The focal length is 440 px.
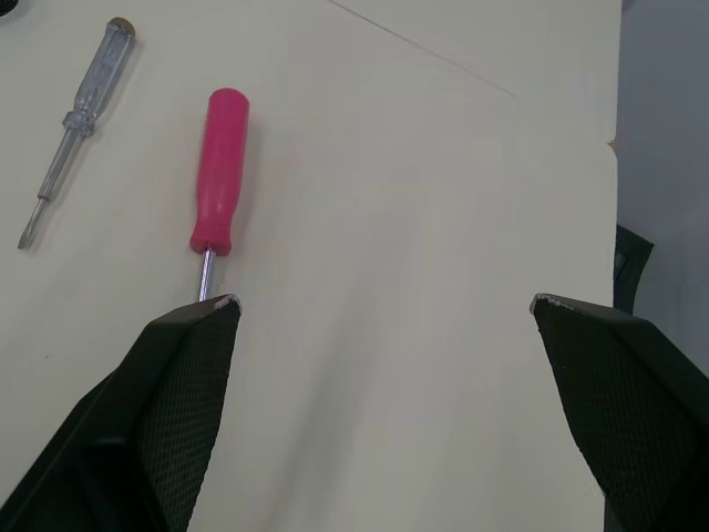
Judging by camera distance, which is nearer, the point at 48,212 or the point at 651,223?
the point at 48,212

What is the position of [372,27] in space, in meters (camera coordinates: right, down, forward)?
(0.013, -0.171, 0.304)

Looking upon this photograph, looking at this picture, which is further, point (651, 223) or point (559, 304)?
point (651, 223)

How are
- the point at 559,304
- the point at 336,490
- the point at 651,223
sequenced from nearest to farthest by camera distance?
the point at 559,304 → the point at 336,490 → the point at 651,223

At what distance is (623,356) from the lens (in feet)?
0.23

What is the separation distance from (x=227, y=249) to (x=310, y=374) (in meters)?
0.07

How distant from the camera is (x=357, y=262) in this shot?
0.23m

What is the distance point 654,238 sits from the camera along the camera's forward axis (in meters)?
0.87

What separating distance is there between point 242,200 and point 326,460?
0.13 meters

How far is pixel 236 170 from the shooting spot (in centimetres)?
21.0

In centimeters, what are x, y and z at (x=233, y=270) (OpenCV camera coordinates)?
(-5.8, 0.1, 20.6)

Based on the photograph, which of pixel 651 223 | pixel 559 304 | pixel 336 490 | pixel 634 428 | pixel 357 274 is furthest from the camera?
pixel 651 223

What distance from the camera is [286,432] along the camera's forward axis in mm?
189

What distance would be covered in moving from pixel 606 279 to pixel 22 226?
12.88 inches

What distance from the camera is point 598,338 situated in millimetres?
76

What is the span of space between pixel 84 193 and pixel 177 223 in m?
0.04

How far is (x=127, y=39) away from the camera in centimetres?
22.8

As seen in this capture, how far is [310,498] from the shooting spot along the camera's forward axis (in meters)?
0.18

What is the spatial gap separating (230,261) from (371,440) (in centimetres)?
10.7

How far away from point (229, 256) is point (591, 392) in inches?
6.63

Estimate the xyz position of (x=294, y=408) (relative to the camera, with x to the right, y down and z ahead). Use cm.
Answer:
(-2.7, 6.3, 19.4)

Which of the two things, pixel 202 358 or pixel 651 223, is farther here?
pixel 651 223

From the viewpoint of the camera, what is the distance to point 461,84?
312mm
